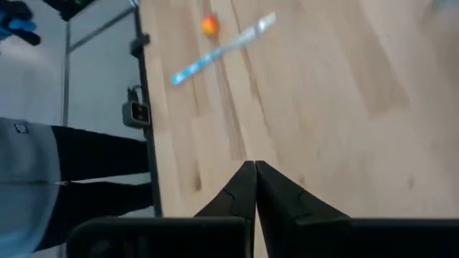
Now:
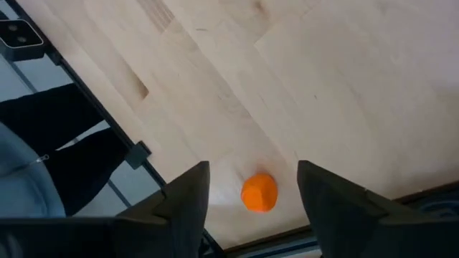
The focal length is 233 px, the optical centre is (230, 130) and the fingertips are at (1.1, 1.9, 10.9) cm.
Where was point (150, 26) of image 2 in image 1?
[227, 152]
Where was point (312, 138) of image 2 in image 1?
out of view
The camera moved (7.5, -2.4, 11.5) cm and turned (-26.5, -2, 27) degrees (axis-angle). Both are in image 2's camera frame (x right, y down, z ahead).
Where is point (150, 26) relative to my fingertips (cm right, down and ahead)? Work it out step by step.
In image 1: (227, 152)
Lens distortion: small
With the camera's turn undone = (227, 152) rotated by (26.5, 2, -27) degrees = (220, 41)
Shift in x = 220 − 150 = 70 px
Pixels from centre = 220 − 230 = -10 px
Depth = (focal length × move right − pixels from centre × move ahead) ÷ shift = (233 × 7.5 − (-10) × 11.5) ÷ 70 = (1747.5 − (-115)) ÷ 70 = 1862.5 ÷ 70 = 26.6 cm
Right of the camera = (x − centre x) × depth ÷ focal length = (150 − 230) × 26.6 ÷ 233 = -9.1 cm
Down from the camera = (y − centre y) × depth ÷ focal length = (26 − 130) × 26.6 ÷ 233 = -11.9 cm
From the fingertips = (right, down, depth) − fingertips = (-9.1, -11.9, 26.6) − (1.1, 1.9, 10.9) = (-10.2, -13.8, 15.7) cm
Between the fingers? no
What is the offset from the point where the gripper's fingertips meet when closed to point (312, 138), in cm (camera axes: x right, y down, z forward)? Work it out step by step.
In image 1: out of view, so can't triangulate
Depth by eye ≈ 23.1 cm
Right of the camera = (x − centre x) × depth ÷ focal length = (312 − 230) × 23.1 ÷ 233 = 8.1 cm
Down from the camera = (y − centre y) × depth ÷ focal length = (138 − 130) × 23.1 ÷ 233 = 0.8 cm
From the fingertips = (right, down, depth) − fingertips = (8.1, 0.8, 23.1) − (1.1, 1.9, 10.9) = (7.0, -1.1, 12.2) cm
Between the fingers? no
